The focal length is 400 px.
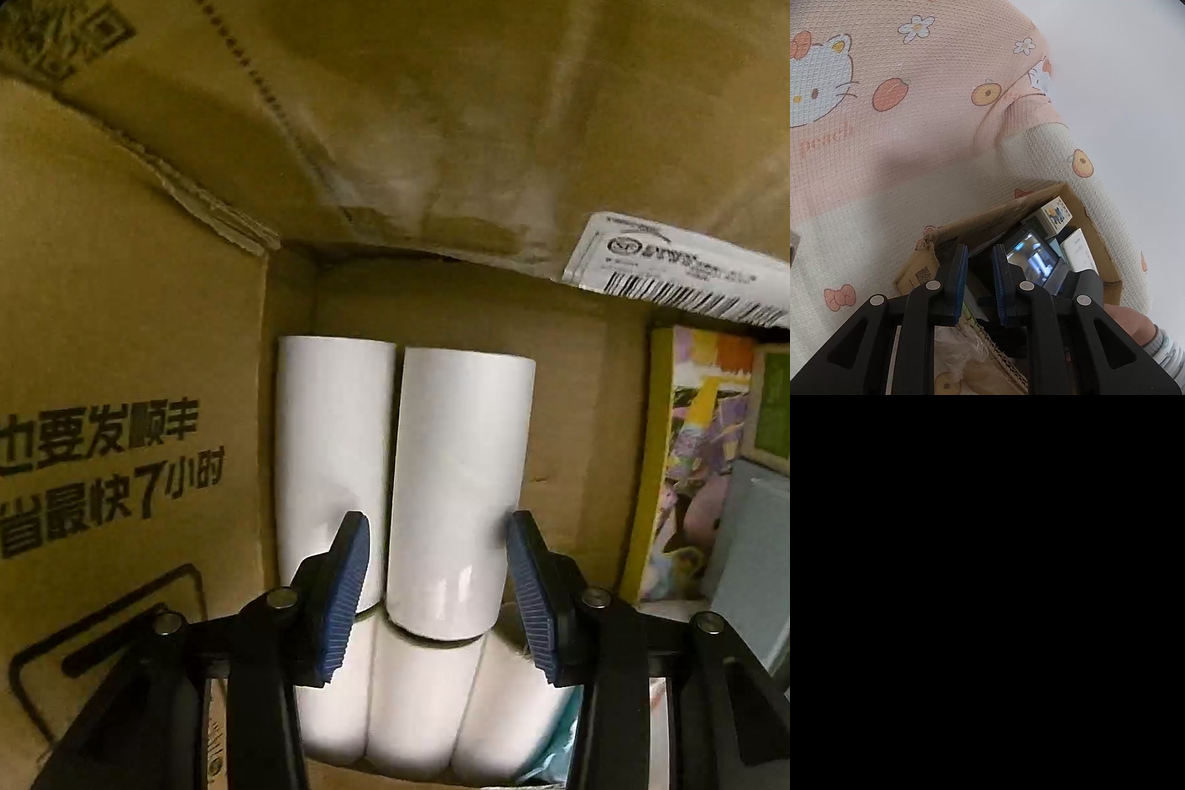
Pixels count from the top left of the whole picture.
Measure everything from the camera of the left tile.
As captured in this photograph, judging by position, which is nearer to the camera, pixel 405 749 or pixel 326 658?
pixel 326 658

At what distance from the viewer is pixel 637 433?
14.3 centimetres

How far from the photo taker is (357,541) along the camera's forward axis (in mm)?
107

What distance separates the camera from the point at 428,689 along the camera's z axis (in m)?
0.127

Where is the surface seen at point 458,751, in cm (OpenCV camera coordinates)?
(2.5, 16.4, 12.9)

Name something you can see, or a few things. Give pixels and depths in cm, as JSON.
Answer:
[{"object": "colourful flat pack", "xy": [686, 459], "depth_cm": 12.7}]

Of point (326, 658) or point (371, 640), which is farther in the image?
point (371, 640)

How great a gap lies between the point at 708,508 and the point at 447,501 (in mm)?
117

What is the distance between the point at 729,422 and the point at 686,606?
8.2 cm

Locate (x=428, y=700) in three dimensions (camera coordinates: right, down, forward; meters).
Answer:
(0.010, 0.123, 0.127)

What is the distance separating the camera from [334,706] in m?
0.134

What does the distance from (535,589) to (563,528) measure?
81 millimetres

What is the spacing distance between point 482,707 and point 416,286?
6.81 inches

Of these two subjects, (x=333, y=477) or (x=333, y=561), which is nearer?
(x=333, y=561)

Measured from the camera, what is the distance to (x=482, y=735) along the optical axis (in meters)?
0.121

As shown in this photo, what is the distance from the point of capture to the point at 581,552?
0.150 m

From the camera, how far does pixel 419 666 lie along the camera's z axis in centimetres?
12.6

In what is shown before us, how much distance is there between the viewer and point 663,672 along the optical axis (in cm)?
5.3
